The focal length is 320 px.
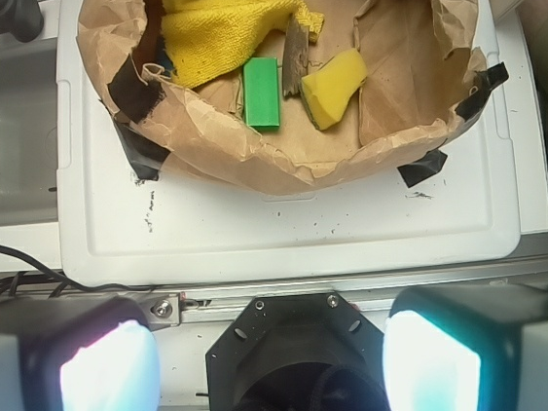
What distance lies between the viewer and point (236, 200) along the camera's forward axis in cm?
27.8

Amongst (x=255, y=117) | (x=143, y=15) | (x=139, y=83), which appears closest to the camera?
(x=139, y=83)

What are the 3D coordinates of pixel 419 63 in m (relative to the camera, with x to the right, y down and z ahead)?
(0.130, -0.126, 0.284)

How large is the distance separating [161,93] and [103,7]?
7.9cm

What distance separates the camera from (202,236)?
0.277 m

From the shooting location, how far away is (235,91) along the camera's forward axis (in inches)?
10.86

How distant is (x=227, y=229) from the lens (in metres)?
0.277

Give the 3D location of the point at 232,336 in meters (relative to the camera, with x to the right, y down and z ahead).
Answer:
(-0.034, 0.108, 0.263)

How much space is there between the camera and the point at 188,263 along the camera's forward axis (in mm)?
275

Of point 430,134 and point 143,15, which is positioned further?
point 143,15

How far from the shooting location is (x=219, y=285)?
0.904ft

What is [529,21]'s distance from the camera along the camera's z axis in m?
0.292

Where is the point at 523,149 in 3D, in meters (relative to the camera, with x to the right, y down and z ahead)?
(0.230, -0.052, 0.289)

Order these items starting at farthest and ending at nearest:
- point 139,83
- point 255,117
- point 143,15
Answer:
point 255,117, point 143,15, point 139,83

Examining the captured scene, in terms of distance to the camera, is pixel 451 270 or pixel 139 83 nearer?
pixel 139 83

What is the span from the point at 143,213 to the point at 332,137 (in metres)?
0.179

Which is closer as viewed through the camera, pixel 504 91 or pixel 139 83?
pixel 139 83

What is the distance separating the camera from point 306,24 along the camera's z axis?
27.2 centimetres

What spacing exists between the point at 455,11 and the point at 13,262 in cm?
41.6

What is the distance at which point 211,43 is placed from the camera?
25.8 centimetres

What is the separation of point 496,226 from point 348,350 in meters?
0.176

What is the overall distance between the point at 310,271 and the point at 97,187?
203mm

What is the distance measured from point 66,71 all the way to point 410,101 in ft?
1.041
